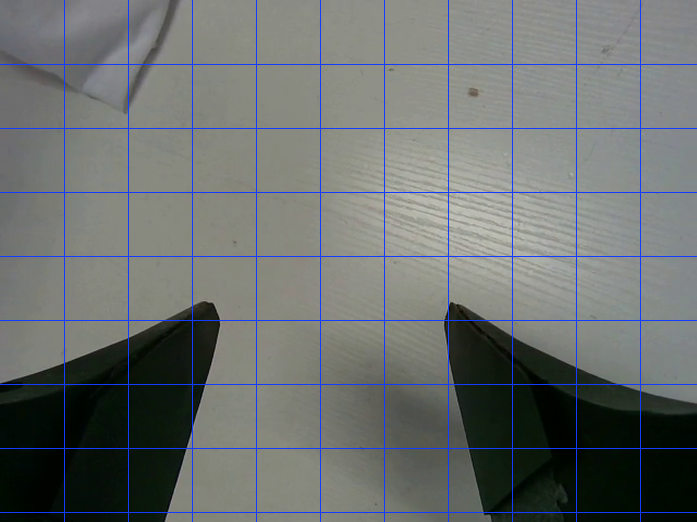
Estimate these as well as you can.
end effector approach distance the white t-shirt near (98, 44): 0.267 m.
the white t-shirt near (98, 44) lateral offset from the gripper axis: 0.195 m left.
